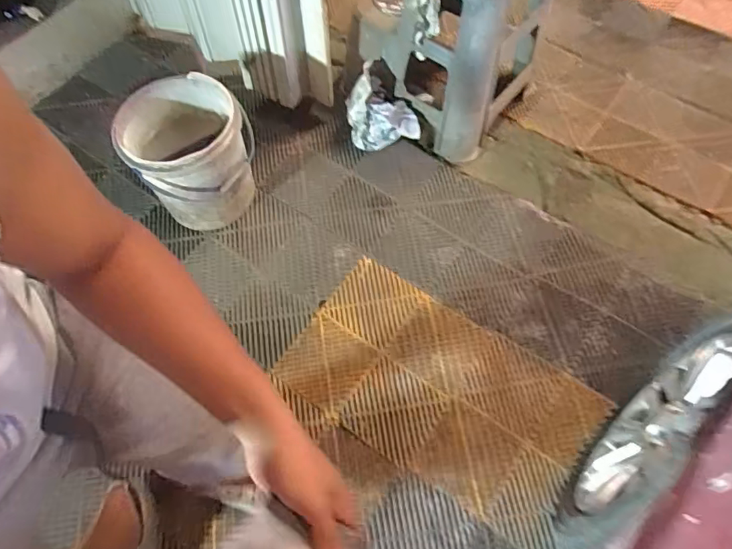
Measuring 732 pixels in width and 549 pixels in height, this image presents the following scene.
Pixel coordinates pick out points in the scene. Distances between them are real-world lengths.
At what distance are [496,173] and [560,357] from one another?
57.6 cm

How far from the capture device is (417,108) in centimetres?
152.8

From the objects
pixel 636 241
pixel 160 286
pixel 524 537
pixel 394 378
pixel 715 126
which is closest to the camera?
pixel 160 286

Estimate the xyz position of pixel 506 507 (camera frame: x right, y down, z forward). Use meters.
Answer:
(0.297, 0.493, 1.118)

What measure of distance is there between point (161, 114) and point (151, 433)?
101.1 centimetres

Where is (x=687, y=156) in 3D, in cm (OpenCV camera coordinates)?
(96.3, -35.3, 158.4)

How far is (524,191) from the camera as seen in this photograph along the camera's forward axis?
1.53 metres

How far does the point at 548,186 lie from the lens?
5.057 ft

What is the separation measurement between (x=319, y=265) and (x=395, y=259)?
206 mm

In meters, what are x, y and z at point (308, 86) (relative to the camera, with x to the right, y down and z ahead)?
(-0.168, -0.550, 1.547)

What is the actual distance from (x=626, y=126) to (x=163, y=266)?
5.378 ft

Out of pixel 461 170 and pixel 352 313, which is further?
pixel 461 170

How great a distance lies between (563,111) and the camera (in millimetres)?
1698

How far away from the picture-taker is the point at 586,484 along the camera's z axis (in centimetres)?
102.5

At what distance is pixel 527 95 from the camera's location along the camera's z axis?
170.7 cm

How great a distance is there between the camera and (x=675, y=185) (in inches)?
60.95

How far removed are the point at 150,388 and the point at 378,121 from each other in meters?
1.06

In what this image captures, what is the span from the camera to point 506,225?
4.834ft

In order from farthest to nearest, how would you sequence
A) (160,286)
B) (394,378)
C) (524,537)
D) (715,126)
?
1. (715,126)
2. (394,378)
3. (524,537)
4. (160,286)

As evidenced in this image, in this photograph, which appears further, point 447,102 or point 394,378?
point 447,102

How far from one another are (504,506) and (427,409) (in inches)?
10.22

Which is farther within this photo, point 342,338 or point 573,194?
point 573,194

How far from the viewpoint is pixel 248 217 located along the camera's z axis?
4.754 feet
